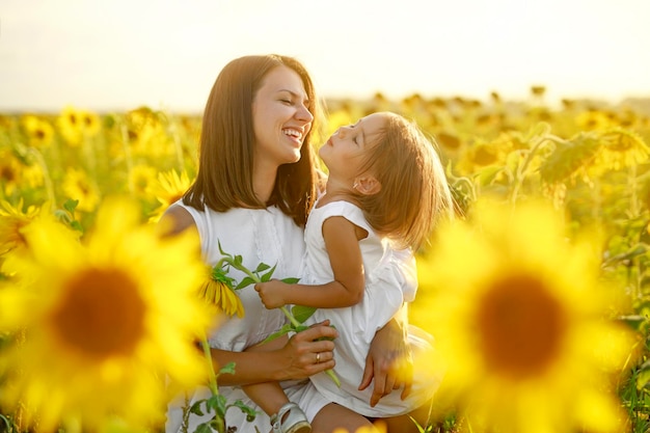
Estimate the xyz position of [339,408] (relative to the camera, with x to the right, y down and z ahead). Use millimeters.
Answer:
(27, 368, 1655)

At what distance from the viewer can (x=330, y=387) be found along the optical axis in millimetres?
1685

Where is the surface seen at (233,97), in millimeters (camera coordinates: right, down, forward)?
(-212, -276, 1993)

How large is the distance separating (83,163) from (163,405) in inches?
176

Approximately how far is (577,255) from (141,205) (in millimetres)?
2655

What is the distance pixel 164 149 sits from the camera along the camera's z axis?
4047 mm

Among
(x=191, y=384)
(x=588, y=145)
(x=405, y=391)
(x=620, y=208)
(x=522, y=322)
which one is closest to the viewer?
(x=522, y=322)

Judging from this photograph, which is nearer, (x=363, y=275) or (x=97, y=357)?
(x=97, y=357)

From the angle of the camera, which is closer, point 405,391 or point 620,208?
point 405,391

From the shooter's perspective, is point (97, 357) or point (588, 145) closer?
point (97, 357)

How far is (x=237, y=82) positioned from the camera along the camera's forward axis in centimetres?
200

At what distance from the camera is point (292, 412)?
5.17ft

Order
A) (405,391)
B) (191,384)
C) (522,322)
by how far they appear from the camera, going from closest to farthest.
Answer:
1. (522,322)
2. (191,384)
3. (405,391)

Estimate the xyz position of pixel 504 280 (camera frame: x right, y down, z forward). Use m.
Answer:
(0.15, 0.05, 0.71)

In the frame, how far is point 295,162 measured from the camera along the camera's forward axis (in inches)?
81.8

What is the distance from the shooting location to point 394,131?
5.87ft

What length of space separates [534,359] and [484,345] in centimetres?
5

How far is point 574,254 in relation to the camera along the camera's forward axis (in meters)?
0.70

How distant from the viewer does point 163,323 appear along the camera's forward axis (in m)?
0.80

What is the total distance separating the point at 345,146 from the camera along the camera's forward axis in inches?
71.0

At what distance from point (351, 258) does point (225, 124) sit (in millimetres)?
517

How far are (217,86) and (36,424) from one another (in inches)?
33.8

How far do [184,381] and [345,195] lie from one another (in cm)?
100
